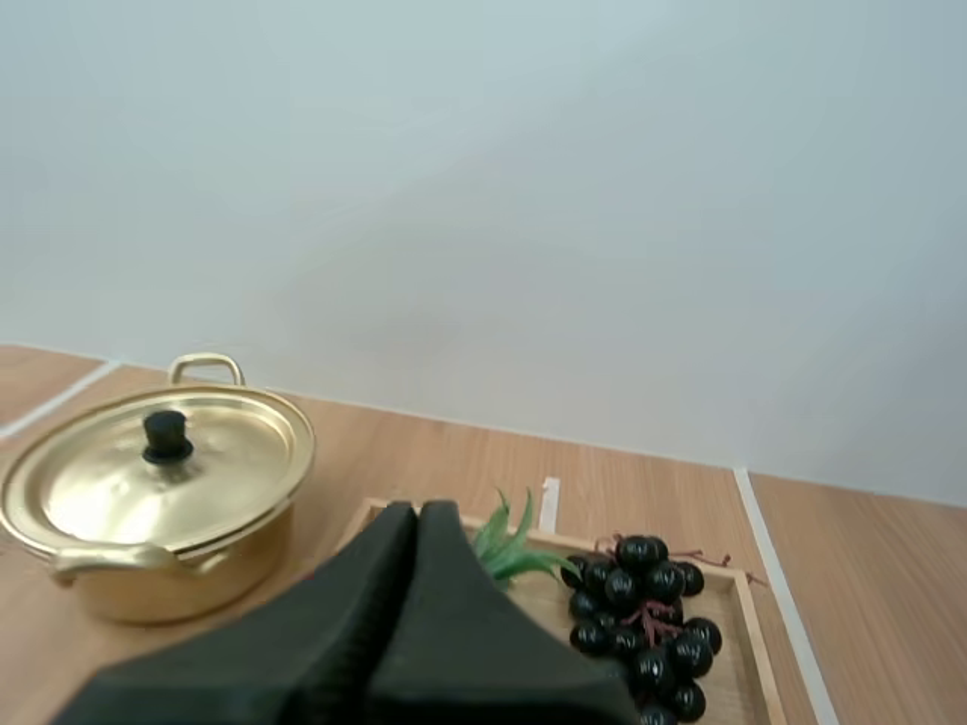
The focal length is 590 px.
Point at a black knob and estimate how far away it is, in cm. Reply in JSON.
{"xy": [169, 446], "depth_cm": 34.4}
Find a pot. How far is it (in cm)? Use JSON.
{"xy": [153, 502], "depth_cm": 32.0}
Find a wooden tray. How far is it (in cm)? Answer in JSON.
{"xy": [741, 683], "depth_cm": 32.7}
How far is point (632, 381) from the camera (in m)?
0.503
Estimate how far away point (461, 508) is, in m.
0.447
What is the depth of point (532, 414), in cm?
53.5
